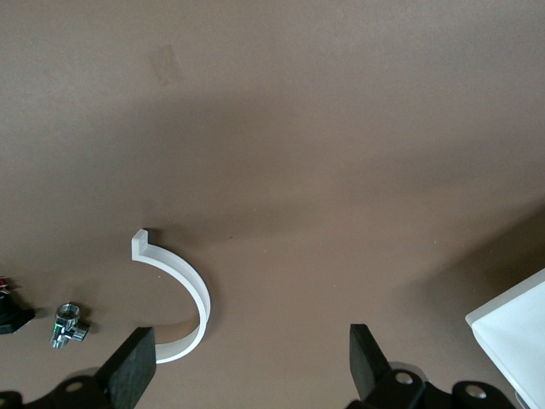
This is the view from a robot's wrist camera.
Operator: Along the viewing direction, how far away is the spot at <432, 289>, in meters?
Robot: 0.372 meters.
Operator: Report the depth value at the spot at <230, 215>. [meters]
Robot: 0.341 meters.
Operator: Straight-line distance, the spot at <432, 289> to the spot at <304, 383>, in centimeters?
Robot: 21.0 centimeters.
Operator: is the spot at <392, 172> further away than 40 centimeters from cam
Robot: Nope.
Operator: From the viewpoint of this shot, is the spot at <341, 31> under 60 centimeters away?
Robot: Yep.
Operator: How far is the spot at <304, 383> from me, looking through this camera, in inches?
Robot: 17.3 inches.
